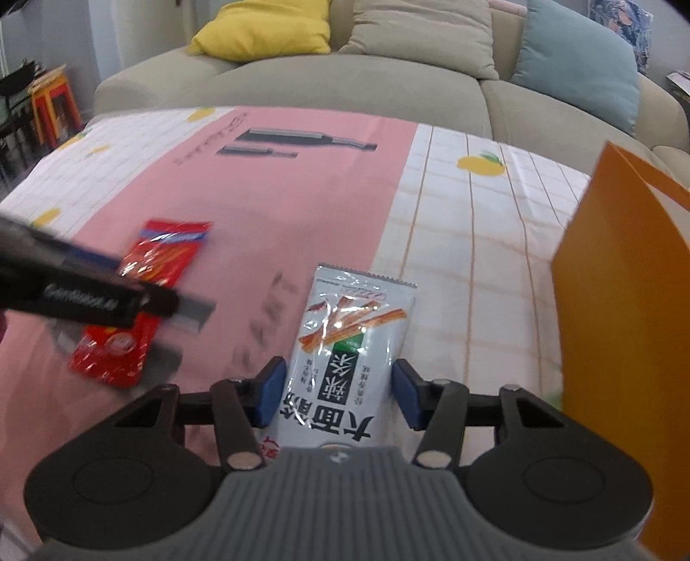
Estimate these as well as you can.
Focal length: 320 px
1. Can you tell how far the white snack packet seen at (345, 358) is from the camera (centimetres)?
Around 13.8 cm.
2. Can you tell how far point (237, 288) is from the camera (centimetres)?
Around 20.4 cm.
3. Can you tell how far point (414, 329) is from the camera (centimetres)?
Around 18.6 cm.
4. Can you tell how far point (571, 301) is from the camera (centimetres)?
Around 17.7 cm.
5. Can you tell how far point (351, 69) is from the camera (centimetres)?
Around 59.2 cm.
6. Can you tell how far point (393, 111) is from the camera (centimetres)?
Around 44.4 cm.
